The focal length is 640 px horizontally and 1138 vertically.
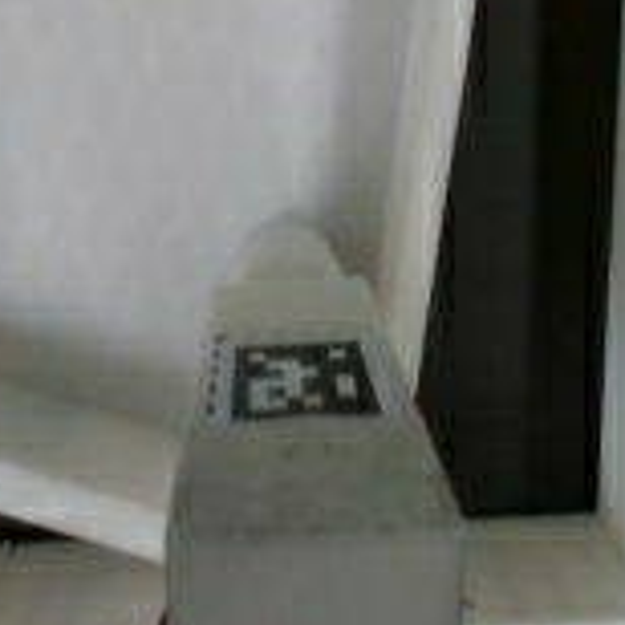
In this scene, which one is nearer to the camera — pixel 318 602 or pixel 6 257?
pixel 318 602

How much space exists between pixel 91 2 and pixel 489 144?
3.64 inches

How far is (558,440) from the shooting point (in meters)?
0.163

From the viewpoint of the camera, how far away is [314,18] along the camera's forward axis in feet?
0.476

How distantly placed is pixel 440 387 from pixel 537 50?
0.159 feet

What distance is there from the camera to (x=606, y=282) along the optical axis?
0.516ft

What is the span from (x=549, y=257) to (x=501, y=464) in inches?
1.21

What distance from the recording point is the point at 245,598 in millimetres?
63

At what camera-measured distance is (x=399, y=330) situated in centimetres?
13.7

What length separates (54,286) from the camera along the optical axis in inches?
5.95

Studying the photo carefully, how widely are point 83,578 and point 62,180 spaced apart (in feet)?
0.177

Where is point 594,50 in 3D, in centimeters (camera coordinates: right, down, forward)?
(6.3, -3.3, 14.9)

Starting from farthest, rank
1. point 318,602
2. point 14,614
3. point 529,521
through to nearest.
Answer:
1. point 529,521
2. point 14,614
3. point 318,602

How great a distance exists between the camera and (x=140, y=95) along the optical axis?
146 mm

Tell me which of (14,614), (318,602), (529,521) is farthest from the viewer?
(529,521)

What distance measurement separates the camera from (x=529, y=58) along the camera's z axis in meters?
0.149

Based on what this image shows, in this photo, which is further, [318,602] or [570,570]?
[570,570]

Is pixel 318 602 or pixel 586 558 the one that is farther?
pixel 586 558

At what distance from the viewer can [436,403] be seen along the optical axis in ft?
0.527

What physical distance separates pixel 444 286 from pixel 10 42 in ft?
0.347

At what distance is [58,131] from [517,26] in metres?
0.105

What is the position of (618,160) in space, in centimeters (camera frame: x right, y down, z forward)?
(6.9, -1.9, 15.2)

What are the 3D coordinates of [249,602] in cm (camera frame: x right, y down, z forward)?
(-0.6, 1.6, 6.3)
